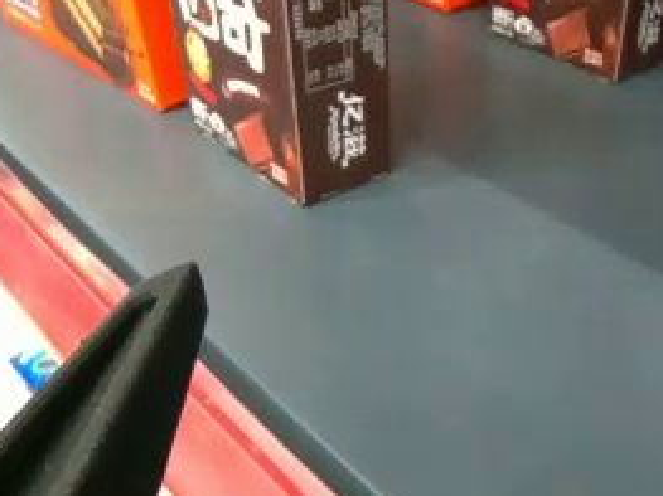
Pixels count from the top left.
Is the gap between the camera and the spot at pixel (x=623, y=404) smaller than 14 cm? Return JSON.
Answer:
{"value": false}
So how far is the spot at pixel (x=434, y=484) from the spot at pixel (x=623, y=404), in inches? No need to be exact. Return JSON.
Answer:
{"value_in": 2}
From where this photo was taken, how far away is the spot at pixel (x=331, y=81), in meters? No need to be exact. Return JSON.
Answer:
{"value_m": 0.29}
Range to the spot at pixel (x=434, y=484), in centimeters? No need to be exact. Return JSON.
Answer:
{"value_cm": 20}
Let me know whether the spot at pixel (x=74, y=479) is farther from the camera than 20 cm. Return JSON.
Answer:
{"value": false}
